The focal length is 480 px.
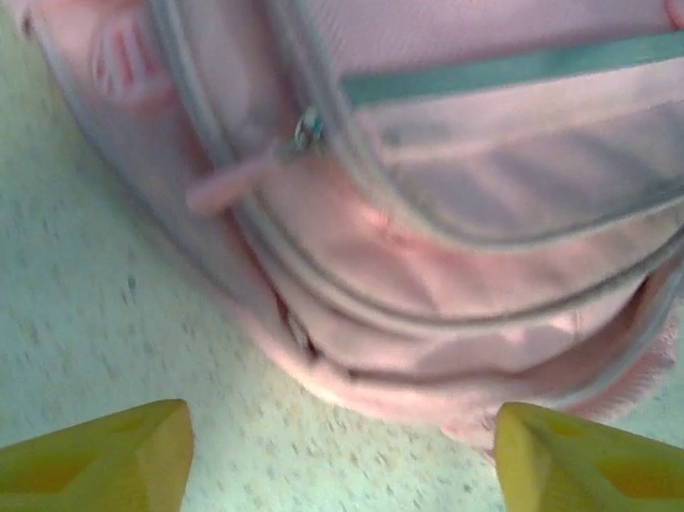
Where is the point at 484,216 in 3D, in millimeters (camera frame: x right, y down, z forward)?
(44, -12, 150)

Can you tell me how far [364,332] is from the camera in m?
0.163

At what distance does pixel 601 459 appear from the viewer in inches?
2.74

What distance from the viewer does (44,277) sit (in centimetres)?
19.2

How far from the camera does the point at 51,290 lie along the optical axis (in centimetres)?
19.2

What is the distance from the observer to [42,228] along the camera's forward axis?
0.637ft

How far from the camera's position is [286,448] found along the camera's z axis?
8.66 inches

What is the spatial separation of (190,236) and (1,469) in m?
0.109

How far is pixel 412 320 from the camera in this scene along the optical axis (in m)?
0.165

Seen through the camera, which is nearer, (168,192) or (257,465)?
(168,192)

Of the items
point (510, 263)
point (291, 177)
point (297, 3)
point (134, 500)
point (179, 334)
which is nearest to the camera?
point (134, 500)

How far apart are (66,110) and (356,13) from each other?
0.461ft

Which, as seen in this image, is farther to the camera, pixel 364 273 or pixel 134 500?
pixel 364 273

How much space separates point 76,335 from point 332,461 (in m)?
0.126

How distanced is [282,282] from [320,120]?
0.055 m

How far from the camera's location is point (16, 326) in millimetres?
186

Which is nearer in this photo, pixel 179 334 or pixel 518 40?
pixel 518 40

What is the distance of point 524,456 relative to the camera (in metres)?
0.081

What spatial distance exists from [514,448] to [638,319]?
171mm

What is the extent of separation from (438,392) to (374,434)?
0.078m

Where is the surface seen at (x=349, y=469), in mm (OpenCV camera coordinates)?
(3, 102, 230)

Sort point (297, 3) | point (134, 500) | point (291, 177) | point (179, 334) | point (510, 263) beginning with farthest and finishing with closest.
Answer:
1. point (179, 334)
2. point (510, 263)
3. point (291, 177)
4. point (297, 3)
5. point (134, 500)

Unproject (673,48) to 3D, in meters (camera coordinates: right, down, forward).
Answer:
(0.132, -0.083, 0.191)
